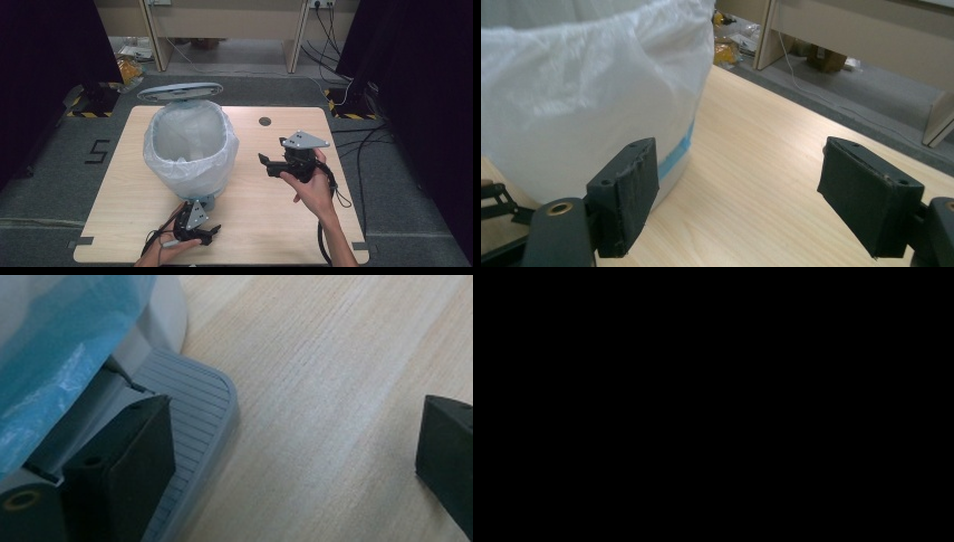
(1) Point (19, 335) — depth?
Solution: about 72 mm
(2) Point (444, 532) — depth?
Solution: about 95 mm
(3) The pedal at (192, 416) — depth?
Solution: about 119 mm
